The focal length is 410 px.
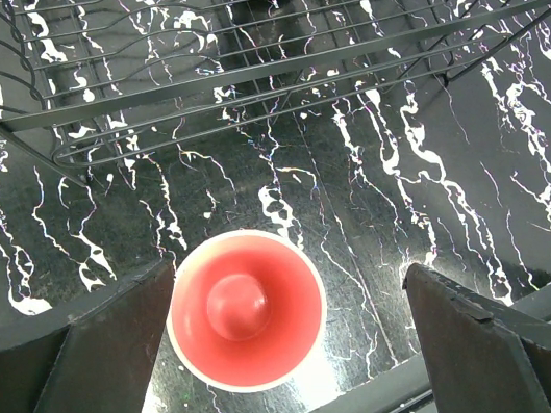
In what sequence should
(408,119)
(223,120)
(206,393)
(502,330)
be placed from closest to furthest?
(502,330) < (206,393) < (223,120) < (408,119)

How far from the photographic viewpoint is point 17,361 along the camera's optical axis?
0.067 m

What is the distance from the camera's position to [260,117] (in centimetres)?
39.2

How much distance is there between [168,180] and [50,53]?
15.6cm

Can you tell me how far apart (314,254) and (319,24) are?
0.240m

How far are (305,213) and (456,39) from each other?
27.1cm

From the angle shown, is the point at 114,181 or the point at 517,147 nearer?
the point at 114,181

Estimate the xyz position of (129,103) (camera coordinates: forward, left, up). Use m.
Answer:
(0.225, 0.079, 0.056)

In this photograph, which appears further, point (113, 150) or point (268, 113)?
point (268, 113)

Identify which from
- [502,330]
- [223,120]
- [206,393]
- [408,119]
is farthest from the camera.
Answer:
[408,119]

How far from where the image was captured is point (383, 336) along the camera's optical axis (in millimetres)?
371

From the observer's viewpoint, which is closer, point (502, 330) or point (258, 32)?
point (502, 330)

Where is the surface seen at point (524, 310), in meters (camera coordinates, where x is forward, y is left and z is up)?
(0.399, -0.257, -0.107)

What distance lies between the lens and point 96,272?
0.344m

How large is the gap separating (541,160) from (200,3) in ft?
1.313

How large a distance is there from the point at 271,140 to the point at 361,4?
0.189 metres

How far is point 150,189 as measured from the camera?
14.38 inches

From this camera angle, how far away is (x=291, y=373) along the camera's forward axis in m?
0.194

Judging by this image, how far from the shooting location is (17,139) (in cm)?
21.9

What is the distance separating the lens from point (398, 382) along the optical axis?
0.368m

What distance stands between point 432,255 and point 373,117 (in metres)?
0.152

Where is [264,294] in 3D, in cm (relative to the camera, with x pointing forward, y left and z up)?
(30.0, 0.8, -6.6)

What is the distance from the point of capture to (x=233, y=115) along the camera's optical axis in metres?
0.391
